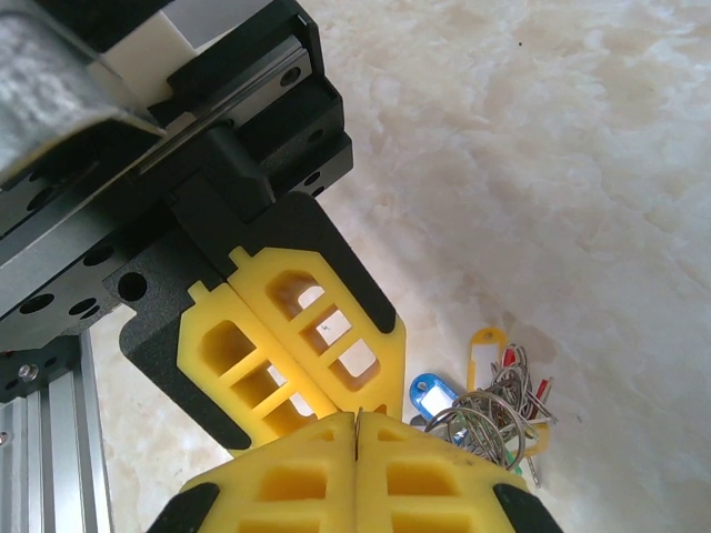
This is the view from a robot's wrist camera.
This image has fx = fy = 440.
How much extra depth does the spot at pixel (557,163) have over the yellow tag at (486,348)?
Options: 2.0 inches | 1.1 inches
2.0 inches
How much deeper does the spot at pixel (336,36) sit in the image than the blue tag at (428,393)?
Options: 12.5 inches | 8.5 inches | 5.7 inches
8.5 inches
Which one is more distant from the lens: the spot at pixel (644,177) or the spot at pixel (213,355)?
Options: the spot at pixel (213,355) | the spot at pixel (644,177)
the spot at pixel (644,177)
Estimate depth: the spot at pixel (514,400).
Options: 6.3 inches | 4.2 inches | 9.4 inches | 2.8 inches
9.4 inches
